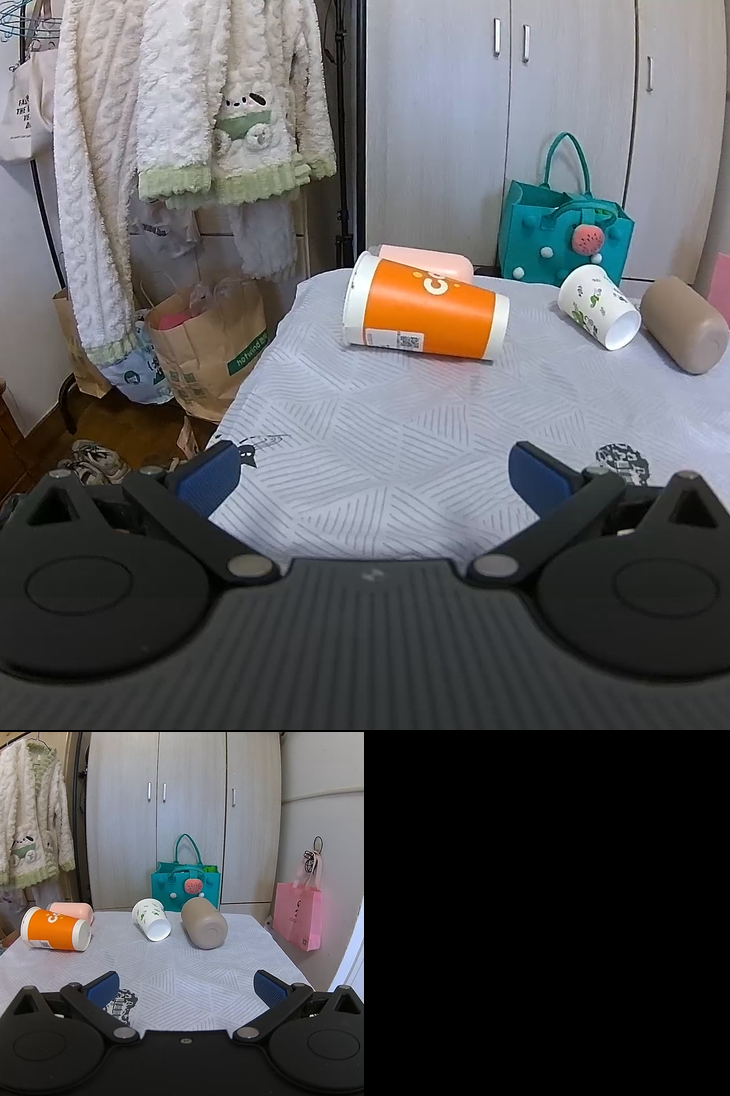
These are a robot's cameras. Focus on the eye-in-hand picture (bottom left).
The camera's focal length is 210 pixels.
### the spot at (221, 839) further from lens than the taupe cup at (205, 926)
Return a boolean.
True

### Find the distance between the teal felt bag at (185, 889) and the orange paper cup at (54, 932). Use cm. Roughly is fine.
59 cm

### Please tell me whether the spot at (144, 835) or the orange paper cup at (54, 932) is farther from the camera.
The spot at (144, 835)

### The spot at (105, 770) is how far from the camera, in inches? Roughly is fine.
31 in

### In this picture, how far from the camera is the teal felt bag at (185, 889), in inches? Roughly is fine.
34 in

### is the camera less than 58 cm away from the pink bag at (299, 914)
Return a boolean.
False

